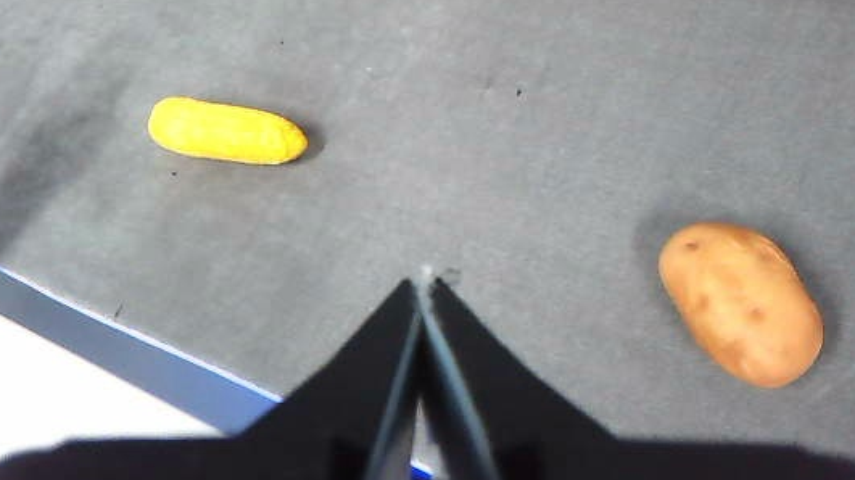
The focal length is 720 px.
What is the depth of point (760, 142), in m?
0.454
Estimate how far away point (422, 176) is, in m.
0.512
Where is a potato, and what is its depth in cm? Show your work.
Location: (739, 295)
Endpoints: (692, 331), (795, 271)
Span in pixels = √((795 − 692)² + (331 − 271)²) = 119 px
Physical span ≈ 5.9 cm
Depth = focal length × physical span / span in pixels = 720 × 5.9 / 119 = 35.7 cm
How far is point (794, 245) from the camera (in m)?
0.420
